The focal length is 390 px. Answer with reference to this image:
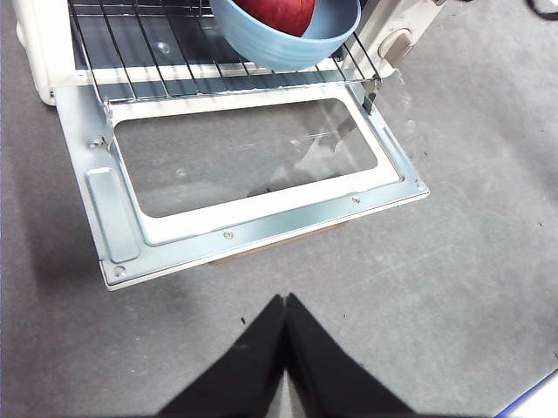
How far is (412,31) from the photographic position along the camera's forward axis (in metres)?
0.417

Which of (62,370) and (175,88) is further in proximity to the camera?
(175,88)

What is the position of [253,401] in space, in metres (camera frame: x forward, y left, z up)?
(0.076, 0.006, -0.037)

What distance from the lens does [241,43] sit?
0.989 ft

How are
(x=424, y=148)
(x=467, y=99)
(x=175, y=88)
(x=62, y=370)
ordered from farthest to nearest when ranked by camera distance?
(x=467, y=99) > (x=424, y=148) > (x=175, y=88) > (x=62, y=370)

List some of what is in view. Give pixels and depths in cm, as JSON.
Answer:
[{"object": "bowl", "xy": [288, 44], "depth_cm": 29.2}]

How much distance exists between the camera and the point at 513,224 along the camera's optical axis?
0.474 metres

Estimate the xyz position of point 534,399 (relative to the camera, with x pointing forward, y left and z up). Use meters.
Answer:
(0.367, -0.231, -0.177)

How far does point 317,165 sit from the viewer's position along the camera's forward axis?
16.28 inches

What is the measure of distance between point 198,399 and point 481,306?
394 mm

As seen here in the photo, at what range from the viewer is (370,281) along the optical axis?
36.7 cm

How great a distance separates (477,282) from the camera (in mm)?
411

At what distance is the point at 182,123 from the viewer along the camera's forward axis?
0.380 m

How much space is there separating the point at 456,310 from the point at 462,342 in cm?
3.0

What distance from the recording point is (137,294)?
29.2 centimetres

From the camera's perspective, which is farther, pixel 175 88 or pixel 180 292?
pixel 175 88

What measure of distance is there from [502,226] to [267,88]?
31.6 cm

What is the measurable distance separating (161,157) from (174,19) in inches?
5.34
